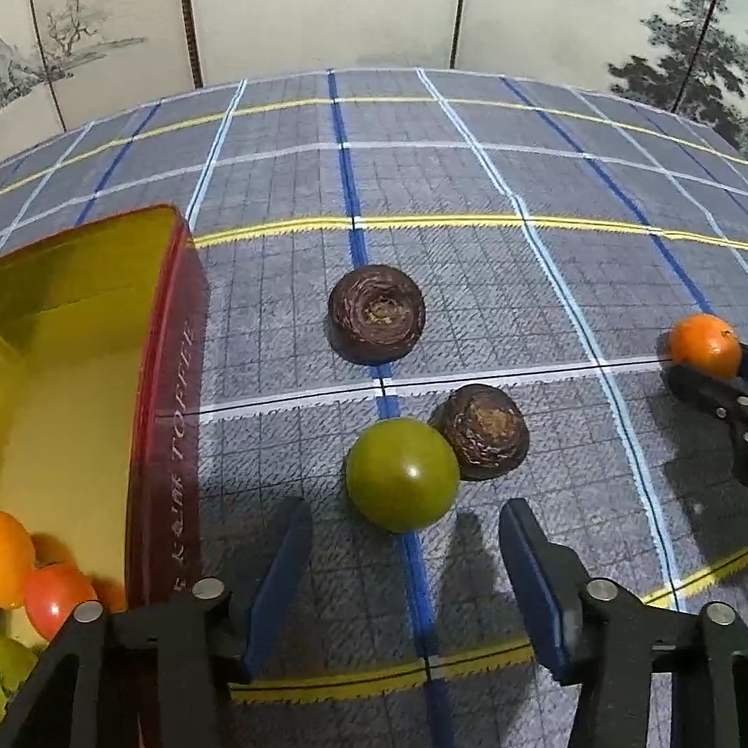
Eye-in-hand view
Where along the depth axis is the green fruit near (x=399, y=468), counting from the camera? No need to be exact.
5 in
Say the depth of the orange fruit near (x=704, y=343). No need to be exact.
7 in
